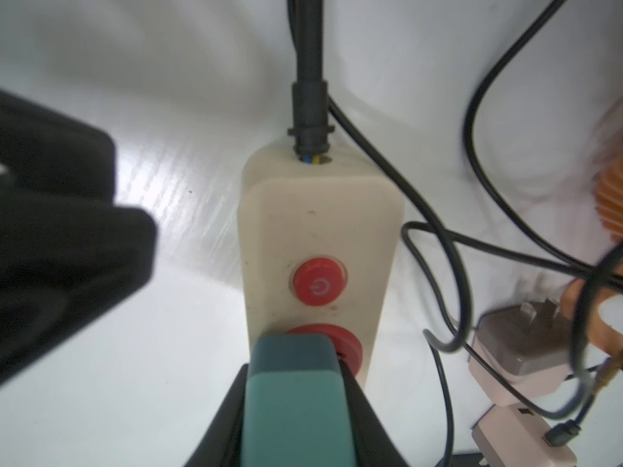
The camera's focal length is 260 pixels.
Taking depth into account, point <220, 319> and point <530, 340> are 15 cm apart.
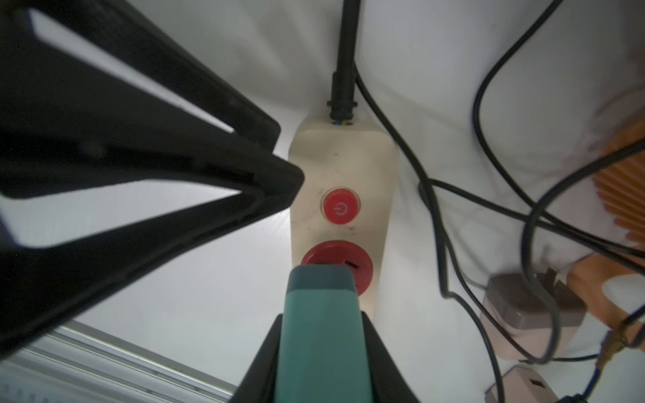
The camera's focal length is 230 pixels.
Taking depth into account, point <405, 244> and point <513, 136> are 8 cm apart.
